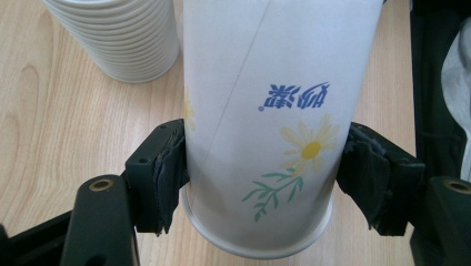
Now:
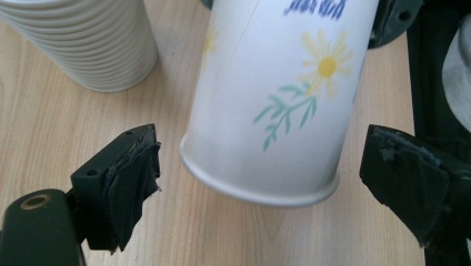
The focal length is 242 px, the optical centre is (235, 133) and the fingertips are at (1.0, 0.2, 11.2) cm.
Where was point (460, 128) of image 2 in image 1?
[455, 124]
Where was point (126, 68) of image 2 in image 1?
[152, 62]
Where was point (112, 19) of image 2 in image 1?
[149, 18]
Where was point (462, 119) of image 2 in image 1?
[457, 116]
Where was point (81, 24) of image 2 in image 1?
[123, 22]
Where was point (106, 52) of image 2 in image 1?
[138, 47]
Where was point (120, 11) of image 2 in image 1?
[156, 11]
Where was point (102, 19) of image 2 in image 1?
[141, 18]
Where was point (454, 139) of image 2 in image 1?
[449, 135]
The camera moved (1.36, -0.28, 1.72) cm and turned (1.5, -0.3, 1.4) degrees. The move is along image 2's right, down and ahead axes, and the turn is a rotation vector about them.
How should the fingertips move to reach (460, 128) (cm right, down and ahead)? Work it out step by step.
In image 1: (455, 124)
Lens distortion: small
With the camera's turn undone = (455, 124) rotated by (-1.5, 0.3, -1.4) degrees = (457, 125)
Disparity in x = 457 − 460 = -3 px, too small to triangulate
Depth by eye ≈ 21.4 cm
Right of the camera ≈ 20.1 cm
Down from the camera ≈ -0.5 cm
From the fingertips = (right, down, depth) − fingertips = (20.1, -0.5, 21.4) − (1.0, 0.2, 11.2) = (19.1, -0.7, 10.2) cm
Would the fingertips close on that exact spot? no
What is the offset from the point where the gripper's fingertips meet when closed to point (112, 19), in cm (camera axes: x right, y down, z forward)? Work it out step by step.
In image 1: (149, 18)
Lens distortion: small
With the camera's turn undone = (149, 18) rotated by (-1.5, 0.3, -1.4) degrees = (149, 28)
Disparity in x = 149 − 112 = 37 px
Pixels from centre = 149 − 235 = -86 px
Depth = (focal length × move right − pixels from centre × move ahead) / disparity = (242 × 1.36 − (-86) × 1.72) / 37 = (329.12 − (-147.92)) / 37 = 477.04 / 37 = 12.9 cm
Right of the camera = (x − centre x) × depth / focal length = (112 − 235) × 12.9 / 242 = -6.6 cm
Down from the camera = (y − centre y) × depth / focal length = (19 − 133) × 12.9 / 242 = -6.1 cm
From the fingertips = (right, down, depth) − fingertips = (-6.6, -6.1, 12.9) − (1.0, 0.2, 11.2) = (-7.6, -6.3, 1.7) cm
Would the fingertips close on that exact spot? no
